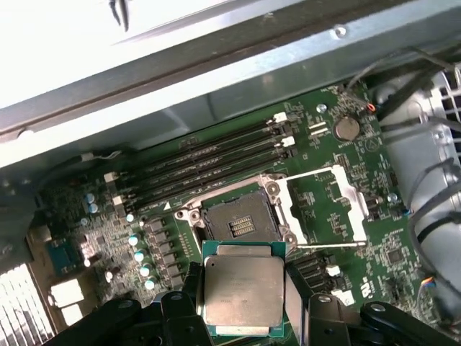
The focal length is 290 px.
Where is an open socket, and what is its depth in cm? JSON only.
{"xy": [238, 221], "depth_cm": 25.2}
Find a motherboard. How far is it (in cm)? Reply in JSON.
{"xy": [324, 181], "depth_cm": 25.3}
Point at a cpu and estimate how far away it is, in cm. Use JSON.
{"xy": [244, 289], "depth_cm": 14.9}
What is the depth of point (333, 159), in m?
0.252
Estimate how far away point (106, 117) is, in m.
0.100
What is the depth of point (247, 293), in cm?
14.9
